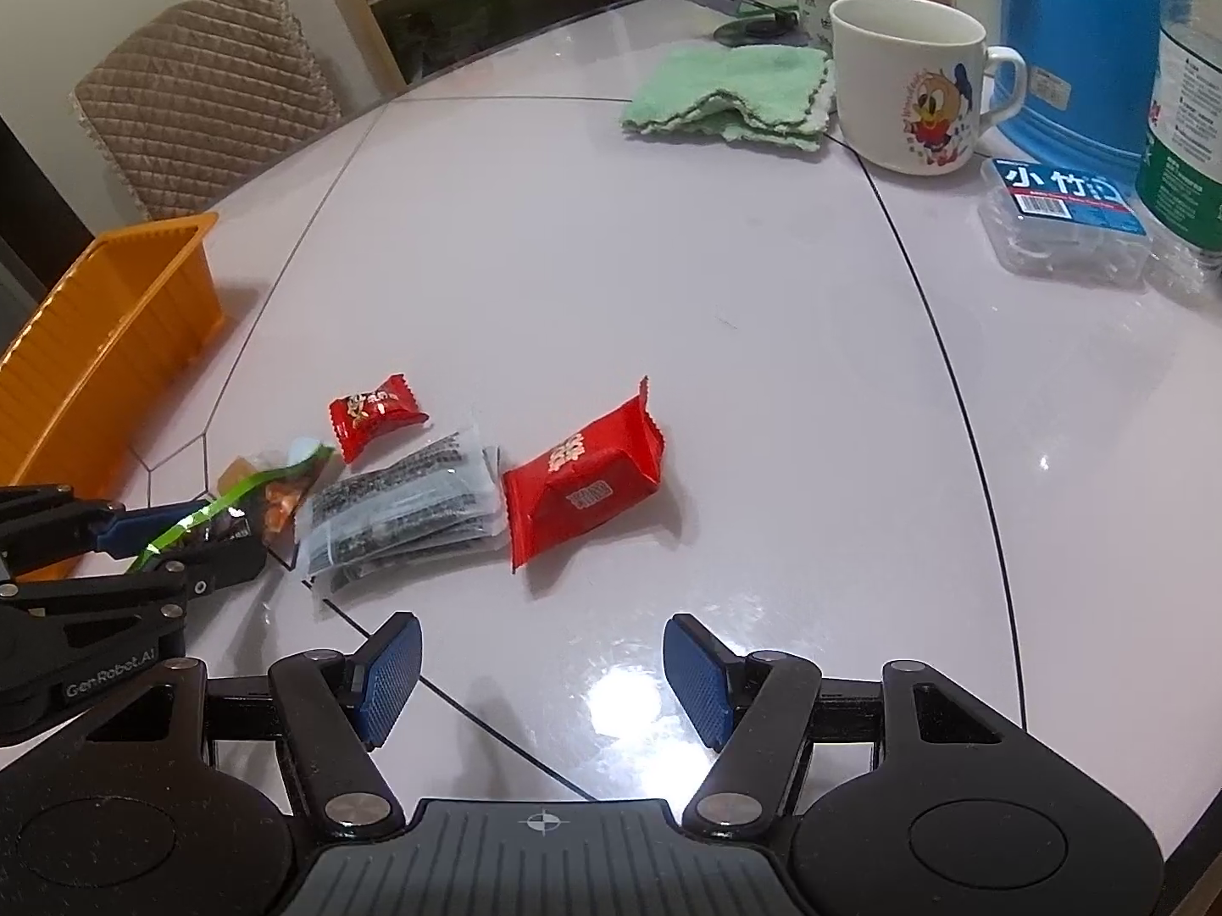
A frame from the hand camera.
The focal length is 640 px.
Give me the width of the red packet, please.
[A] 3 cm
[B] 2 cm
[A]
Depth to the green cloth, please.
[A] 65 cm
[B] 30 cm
[B]
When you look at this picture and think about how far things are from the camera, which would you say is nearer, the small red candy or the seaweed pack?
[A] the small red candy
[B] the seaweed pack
[B]
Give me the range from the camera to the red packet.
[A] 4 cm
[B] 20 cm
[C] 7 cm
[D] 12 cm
[B]
